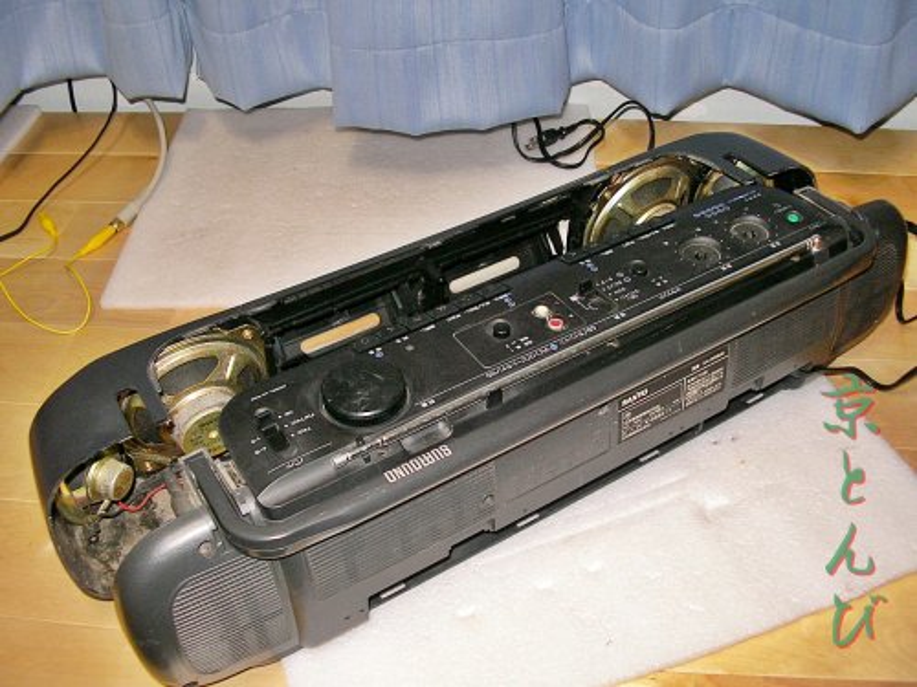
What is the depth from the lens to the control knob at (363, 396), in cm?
59.7
